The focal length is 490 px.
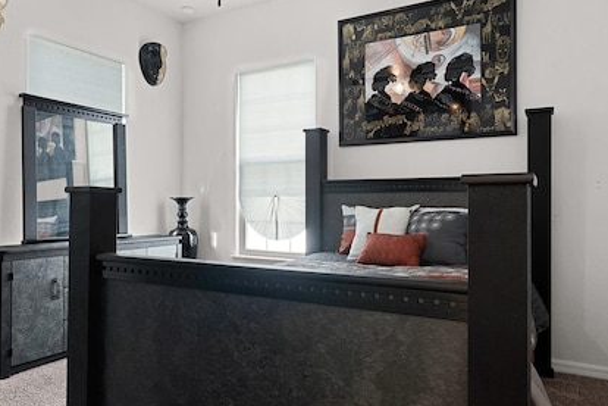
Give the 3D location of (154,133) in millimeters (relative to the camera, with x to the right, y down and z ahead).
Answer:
(-1471, -684, 4820)

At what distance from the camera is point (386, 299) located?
1.37m

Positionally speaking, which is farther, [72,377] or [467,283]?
[72,377]

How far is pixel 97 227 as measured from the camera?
79.7 inches

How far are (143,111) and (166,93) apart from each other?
1.27 ft

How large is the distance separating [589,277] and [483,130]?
1220mm

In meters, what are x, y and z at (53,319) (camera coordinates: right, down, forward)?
(-1.75, 0.82, 3.37)

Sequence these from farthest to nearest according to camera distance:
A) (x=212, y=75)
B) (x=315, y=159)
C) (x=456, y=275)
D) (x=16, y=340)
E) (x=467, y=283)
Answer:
(x=212, y=75) → (x=315, y=159) → (x=16, y=340) → (x=456, y=275) → (x=467, y=283)

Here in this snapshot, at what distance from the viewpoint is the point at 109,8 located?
4.37 metres

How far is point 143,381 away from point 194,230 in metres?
3.11

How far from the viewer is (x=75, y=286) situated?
203cm

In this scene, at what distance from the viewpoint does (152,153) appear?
15.7 feet

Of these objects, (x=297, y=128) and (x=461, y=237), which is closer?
(x=461, y=237)

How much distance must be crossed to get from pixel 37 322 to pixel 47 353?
0.25 m

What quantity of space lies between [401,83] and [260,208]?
68.5 inches

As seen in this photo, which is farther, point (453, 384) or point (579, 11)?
point (579, 11)

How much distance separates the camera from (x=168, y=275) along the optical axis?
5.97 feet

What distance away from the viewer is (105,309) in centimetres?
200

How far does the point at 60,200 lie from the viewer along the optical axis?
3797mm

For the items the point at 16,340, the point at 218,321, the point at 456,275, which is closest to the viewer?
the point at 218,321

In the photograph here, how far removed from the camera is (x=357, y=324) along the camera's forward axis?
4.67ft

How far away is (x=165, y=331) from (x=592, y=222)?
111 inches

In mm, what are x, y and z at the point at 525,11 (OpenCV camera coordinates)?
(1564, -1354, 3502)
